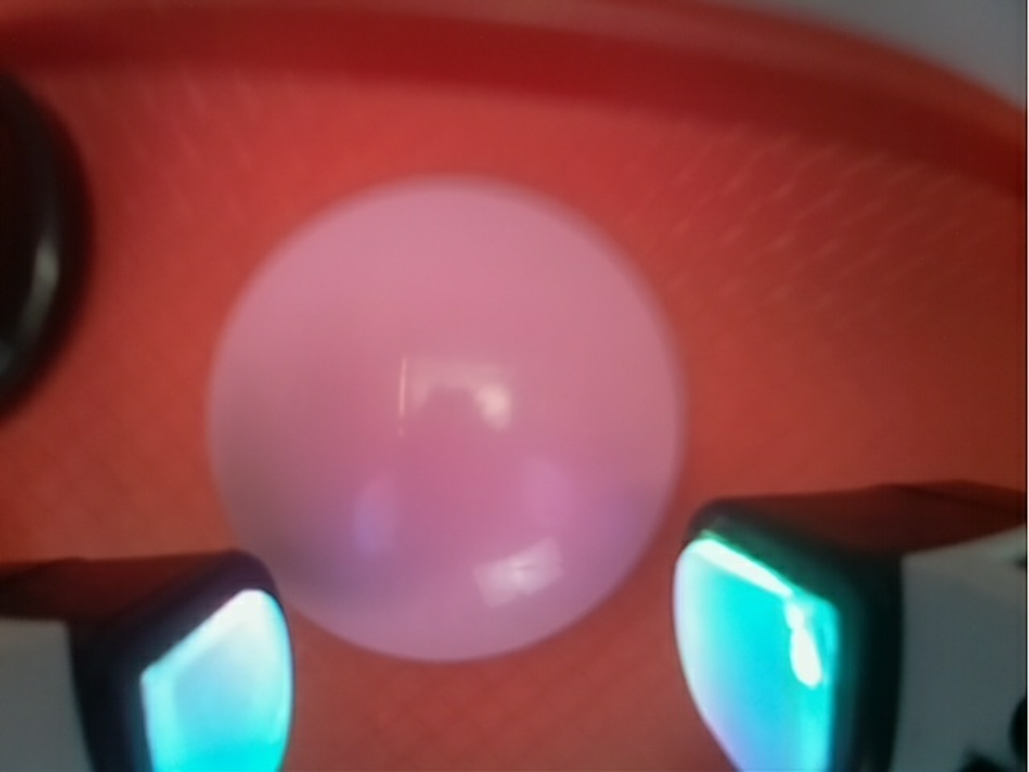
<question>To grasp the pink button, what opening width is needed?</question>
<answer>Just about 10.0 cm.</answer>
